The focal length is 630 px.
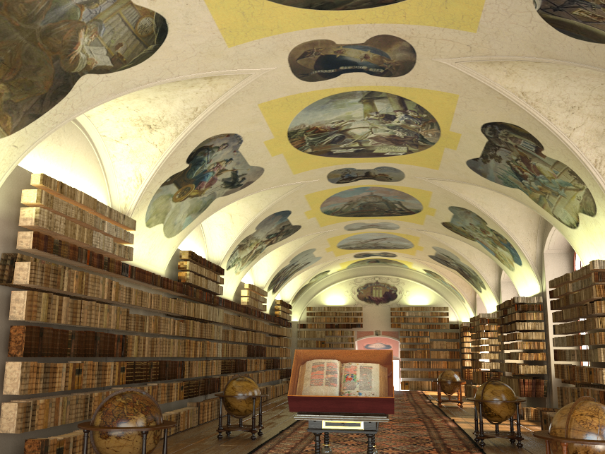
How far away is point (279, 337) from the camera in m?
32.7

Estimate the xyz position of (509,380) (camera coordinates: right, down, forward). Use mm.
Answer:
(7054, 5250, 21337)

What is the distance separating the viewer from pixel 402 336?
124 feet

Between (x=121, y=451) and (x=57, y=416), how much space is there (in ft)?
10.4

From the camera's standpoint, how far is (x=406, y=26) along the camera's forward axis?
35.3 feet

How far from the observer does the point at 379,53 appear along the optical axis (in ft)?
38.7

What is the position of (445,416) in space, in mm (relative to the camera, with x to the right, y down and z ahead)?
(4615, 6125, 20219)

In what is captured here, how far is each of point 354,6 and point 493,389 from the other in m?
8.66

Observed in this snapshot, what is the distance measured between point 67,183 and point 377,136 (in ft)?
25.6

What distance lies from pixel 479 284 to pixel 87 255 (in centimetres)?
2217

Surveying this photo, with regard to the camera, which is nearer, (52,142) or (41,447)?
(41,447)

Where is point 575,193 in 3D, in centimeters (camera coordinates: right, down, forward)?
(613, -74, 1410)

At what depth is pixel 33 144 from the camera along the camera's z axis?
10.1 metres

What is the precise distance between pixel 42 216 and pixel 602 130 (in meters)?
10.5

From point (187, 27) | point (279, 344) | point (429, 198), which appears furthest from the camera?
point (279, 344)

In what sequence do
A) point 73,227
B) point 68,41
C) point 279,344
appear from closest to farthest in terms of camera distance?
point 68,41, point 73,227, point 279,344

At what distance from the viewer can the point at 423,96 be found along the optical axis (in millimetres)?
13434

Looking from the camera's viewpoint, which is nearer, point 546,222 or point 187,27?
point 187,27

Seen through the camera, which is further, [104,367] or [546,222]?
[546,222]

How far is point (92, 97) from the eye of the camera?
410 inches

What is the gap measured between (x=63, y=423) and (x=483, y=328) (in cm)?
2084

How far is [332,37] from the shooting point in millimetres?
11229

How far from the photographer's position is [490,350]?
89.8 feet
